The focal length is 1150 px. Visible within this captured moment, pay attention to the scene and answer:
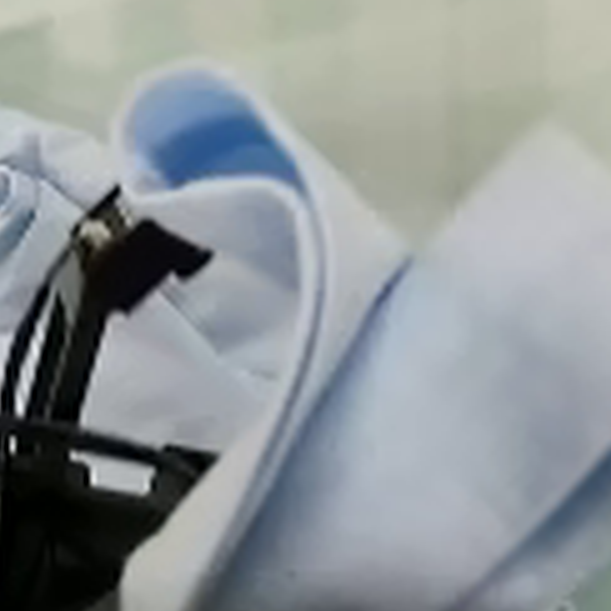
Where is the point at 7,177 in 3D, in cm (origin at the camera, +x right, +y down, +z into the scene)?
(-13.8, -6.0, 52.5)

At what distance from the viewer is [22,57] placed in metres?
0.561

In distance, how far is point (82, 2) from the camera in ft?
1.803

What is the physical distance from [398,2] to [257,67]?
0.210 ft

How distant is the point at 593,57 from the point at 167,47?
18.5 cm

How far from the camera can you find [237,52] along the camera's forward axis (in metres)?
0.508

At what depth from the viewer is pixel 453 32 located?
0.468 meters

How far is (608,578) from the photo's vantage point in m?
0.412

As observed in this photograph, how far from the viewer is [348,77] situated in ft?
1.589

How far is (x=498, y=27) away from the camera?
18.14 inches

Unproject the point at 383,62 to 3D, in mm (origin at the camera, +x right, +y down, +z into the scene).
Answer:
(30, -97, 479)

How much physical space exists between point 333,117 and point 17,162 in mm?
151

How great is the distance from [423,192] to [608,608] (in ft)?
0.553

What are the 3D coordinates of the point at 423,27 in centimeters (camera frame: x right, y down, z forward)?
(4.5, -10.9, 47.4)

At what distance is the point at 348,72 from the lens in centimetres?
48.5

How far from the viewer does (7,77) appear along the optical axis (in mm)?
564

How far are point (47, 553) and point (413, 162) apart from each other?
21.7 centimetres

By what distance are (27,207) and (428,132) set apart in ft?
0.600
